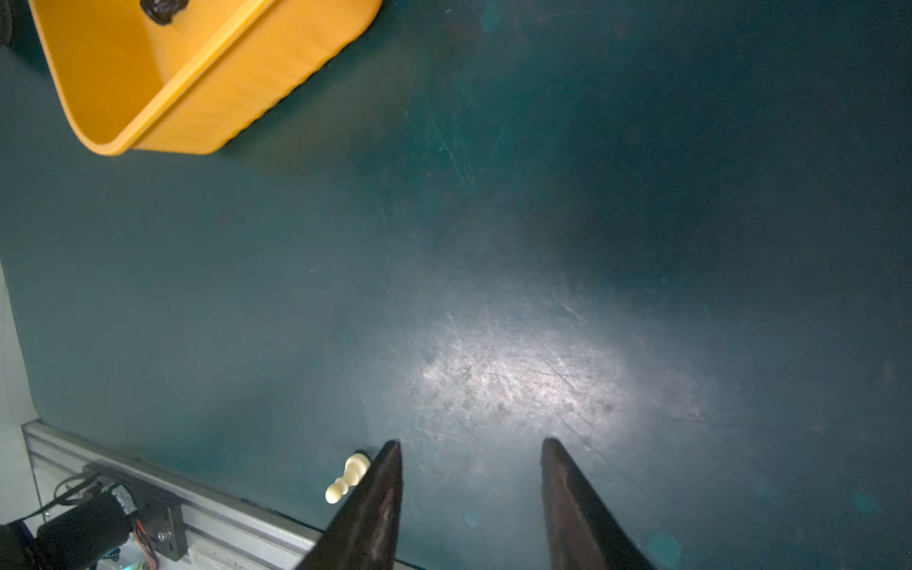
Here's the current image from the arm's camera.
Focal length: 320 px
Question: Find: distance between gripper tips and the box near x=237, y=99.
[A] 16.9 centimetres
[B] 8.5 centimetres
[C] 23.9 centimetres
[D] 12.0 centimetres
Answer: C

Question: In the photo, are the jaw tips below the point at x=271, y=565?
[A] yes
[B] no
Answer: B

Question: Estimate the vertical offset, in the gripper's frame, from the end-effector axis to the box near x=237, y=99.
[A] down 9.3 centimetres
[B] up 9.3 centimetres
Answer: B

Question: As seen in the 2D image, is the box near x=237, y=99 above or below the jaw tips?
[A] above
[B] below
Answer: A

